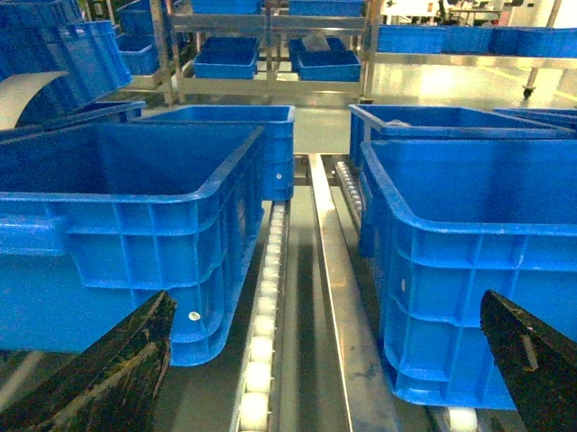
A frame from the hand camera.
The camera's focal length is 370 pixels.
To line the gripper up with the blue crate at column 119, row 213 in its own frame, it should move 14 centimetres left and 6 centimetres down.
